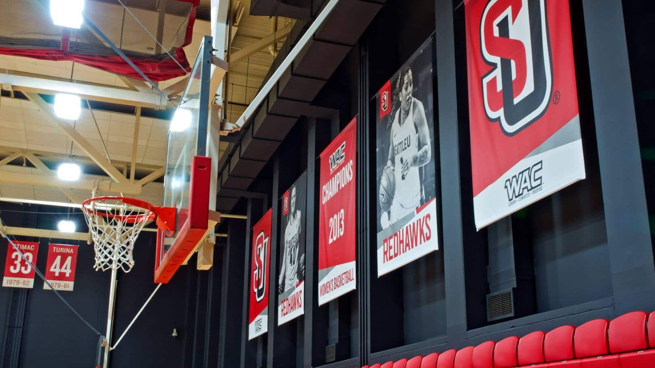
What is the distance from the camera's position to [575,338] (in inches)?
200

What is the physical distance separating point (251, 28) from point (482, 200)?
335 inches

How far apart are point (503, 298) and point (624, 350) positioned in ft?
7.55

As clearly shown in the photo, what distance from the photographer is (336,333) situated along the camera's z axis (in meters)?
11.5

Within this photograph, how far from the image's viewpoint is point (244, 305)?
16.9m

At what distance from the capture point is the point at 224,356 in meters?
17.9

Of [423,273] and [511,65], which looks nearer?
[511,65]

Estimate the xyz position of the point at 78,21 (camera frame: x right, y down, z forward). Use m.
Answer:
(-3.73, -2.43, 10.10)

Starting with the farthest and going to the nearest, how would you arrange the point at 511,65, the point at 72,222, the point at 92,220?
the point at 72,222 → the point at 92,220 → the point at 511,65

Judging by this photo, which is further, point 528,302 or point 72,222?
point 72,222

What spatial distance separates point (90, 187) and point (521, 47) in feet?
37.7

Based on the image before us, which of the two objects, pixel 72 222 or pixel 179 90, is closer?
pixel 179 90

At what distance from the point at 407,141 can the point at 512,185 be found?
261 centimetres

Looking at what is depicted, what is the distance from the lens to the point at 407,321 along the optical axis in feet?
31.1

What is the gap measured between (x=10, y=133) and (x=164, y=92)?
835cm

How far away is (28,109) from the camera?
16.8 meters

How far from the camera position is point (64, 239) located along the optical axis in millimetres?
21588

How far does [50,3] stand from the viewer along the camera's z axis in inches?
387

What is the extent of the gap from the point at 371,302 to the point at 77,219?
15.7 m

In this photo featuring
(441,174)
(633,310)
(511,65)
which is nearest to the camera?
(633,310)

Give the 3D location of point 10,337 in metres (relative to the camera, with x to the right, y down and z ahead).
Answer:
(-9.57, 4.63, 20.50)

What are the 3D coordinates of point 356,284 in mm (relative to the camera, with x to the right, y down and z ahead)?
(427, 1479, 9943)

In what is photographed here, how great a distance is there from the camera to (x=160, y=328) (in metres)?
21.9
